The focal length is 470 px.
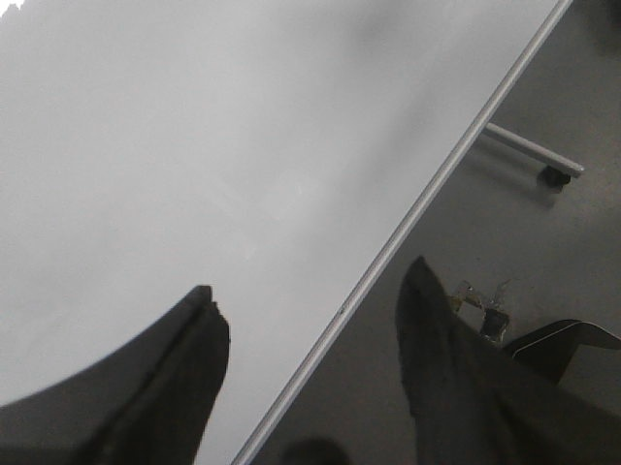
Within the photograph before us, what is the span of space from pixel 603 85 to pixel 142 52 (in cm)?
132.2

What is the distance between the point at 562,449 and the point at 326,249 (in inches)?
13.90

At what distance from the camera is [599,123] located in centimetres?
123.1

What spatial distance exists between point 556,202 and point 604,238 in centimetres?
13.2

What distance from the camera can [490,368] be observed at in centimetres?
8.1

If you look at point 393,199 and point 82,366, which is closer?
point 82,366

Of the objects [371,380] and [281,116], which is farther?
[371,380]

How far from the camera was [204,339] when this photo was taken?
10.1cm

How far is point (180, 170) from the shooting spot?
33.2 cm

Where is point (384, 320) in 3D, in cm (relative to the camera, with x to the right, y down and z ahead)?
(17.1, 25.5, 111.2)

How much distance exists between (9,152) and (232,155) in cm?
13.8

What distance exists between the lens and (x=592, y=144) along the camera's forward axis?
1213 millimetres

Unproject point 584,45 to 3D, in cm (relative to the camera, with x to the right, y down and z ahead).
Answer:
(75.1, -45.7, 131.9)

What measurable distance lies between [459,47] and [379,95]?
0.107 metres

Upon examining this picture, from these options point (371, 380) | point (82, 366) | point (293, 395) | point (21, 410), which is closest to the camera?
point (21, 410)

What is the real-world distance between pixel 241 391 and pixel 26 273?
0.187m

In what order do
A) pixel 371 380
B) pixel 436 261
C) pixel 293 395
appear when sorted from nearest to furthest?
pixel 293 395 < pixel 371 380 < pixel 436 261

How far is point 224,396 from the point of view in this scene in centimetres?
38.4

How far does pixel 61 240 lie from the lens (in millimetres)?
309

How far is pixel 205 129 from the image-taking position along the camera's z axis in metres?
0.335

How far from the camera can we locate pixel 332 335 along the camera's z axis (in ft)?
1.423

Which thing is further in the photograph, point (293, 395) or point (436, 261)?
point (436, 261)

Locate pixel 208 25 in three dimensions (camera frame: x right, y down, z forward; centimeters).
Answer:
(-7.0, -12.5, 32.3)
